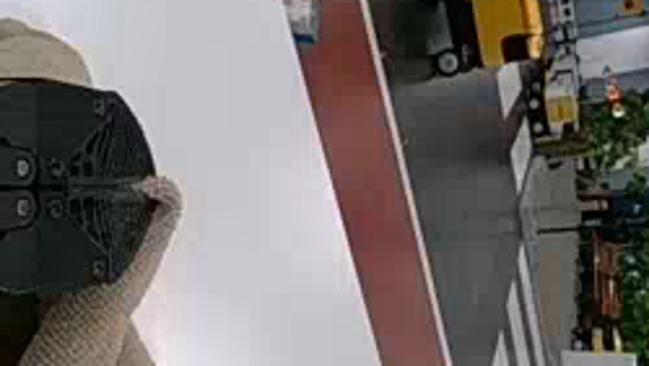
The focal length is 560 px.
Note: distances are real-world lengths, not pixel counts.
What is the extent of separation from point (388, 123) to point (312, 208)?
256.6cm

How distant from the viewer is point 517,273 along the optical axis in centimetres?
579.4

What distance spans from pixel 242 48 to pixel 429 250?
3.056m

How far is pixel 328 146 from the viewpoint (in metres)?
2.360

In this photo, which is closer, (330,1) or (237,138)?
(237,138)

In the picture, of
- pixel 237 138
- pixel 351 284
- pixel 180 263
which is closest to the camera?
pixel 180 263

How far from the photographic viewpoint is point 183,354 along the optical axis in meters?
0.355

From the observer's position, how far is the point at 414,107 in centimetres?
349.4

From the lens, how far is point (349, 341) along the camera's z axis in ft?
1.822

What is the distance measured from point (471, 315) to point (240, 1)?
388.5 centimetres

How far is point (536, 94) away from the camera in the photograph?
8451 millimetres

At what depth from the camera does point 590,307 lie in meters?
9.810

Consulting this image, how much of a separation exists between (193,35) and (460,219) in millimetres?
3908

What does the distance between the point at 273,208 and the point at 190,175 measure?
0.330 feet

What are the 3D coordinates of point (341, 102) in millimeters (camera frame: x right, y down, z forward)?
(78, -363, 2546)

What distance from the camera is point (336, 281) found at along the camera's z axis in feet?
1.787

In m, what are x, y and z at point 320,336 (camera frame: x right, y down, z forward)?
(-0.003, 0.138, 0.506)

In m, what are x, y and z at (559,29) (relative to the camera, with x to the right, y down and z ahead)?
(4.773, -3.113, 11.252)

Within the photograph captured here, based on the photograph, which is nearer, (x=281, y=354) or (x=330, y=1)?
(x=281, y=354)

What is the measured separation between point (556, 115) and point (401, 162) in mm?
5915

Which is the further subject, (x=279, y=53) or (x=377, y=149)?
(x=377, y=149)

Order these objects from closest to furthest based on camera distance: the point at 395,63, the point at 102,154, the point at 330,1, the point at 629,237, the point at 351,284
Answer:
the point at 102,154
the point at 351,284
the point at 330,1
the point at 395,63
the point at 629,237

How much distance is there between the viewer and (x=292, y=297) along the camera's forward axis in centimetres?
47.3
